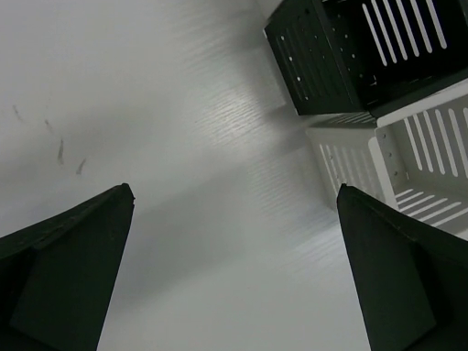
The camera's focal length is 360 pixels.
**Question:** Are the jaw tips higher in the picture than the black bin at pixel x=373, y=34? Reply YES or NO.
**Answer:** NO

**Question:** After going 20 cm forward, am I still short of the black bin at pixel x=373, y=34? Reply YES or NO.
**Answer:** NO

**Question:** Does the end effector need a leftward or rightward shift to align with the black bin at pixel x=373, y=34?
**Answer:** right

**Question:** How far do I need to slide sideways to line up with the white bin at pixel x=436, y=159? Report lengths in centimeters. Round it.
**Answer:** 15 right

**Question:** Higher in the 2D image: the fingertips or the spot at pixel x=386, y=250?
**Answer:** the fingertips

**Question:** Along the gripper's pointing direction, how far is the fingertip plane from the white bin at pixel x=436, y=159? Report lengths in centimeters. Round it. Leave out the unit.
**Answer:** 8

